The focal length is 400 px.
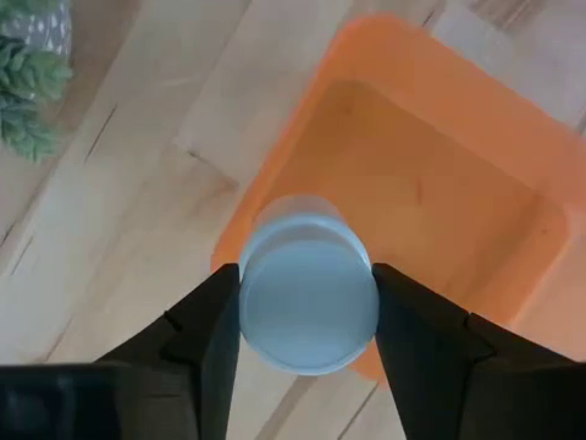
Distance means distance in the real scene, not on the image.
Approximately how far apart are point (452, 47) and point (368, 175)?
80 mm

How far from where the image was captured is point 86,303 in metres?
0.22

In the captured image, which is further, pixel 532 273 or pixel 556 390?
pixel 532 273

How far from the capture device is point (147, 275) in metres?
0.22

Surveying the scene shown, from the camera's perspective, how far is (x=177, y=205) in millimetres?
216

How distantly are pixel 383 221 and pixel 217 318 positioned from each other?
0.17m

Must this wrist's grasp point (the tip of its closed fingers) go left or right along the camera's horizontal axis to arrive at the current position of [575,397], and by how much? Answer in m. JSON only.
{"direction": "right", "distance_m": 0.026}

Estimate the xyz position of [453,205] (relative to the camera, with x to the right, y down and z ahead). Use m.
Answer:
(0.090, -0.008, 0.227)

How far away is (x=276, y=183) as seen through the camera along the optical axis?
0.22 metres

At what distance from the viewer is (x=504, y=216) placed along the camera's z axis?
0.754ft

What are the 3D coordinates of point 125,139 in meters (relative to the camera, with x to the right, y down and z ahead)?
(-0.090, -0.043, 0.208)

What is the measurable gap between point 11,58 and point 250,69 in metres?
0.11

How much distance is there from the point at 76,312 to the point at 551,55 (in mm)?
298

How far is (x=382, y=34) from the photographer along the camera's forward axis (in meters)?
0.21

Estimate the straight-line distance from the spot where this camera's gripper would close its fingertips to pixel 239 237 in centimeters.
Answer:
11.7

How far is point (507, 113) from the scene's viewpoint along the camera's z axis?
8.68 inches

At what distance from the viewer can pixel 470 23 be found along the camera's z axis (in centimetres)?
21.2

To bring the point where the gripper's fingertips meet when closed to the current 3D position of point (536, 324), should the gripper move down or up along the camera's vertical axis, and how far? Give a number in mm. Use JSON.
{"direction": "down", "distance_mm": 44}

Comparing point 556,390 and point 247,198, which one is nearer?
point 556,390

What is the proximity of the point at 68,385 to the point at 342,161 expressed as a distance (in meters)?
0.20

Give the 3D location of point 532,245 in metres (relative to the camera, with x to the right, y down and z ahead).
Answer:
(0.138, 0.014, 0.234)

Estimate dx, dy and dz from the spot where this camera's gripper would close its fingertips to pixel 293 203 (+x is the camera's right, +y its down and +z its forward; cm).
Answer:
(-0.5, -2.4, 1.7)

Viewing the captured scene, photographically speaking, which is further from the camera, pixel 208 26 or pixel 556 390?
pixel 208 26

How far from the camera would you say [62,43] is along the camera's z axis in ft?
0.56

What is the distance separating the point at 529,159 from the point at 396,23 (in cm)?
10.5
